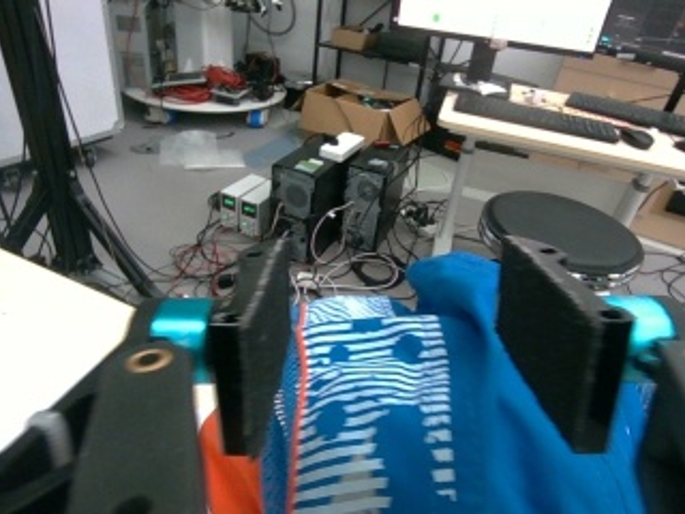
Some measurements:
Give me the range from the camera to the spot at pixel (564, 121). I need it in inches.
48.6 in
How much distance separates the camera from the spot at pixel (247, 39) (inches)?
118.8 in
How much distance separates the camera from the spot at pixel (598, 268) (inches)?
32.6 in
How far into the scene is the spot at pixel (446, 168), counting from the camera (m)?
2.558 m
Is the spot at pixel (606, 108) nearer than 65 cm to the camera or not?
nope
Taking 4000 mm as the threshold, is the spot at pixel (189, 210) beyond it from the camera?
nope
